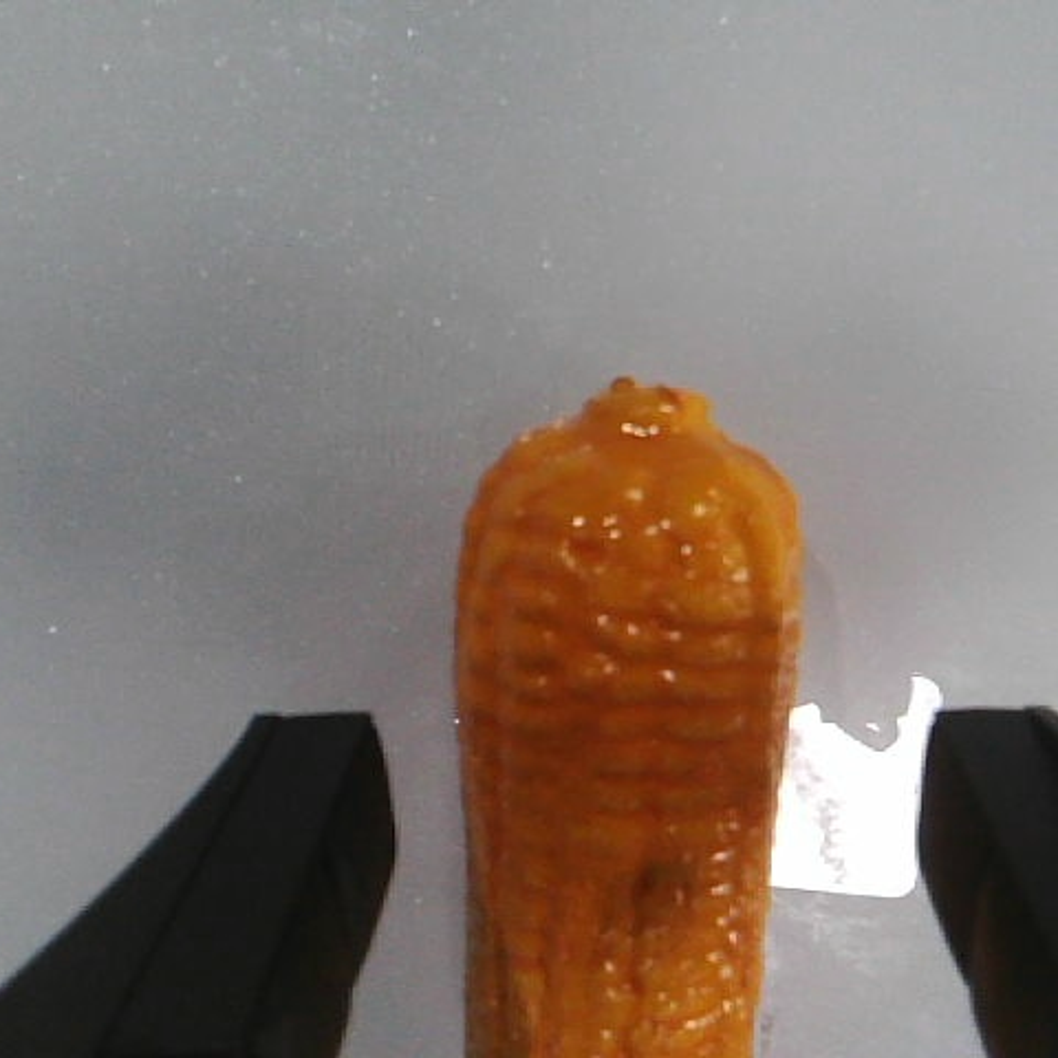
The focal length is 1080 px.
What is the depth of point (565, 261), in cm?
15.8
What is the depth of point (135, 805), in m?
0.168
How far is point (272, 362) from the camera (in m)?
0.160
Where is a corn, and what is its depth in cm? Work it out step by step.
Pixel: (627, 638)
Endpoints: (461, 718), (785, 718)
Size in the image = 785 - 461 = 324 px
True size ≈ 3.8 cm
Depth = focal length × true size / size in the image = 1080 × 3.8 / 324 = 12.7 cm
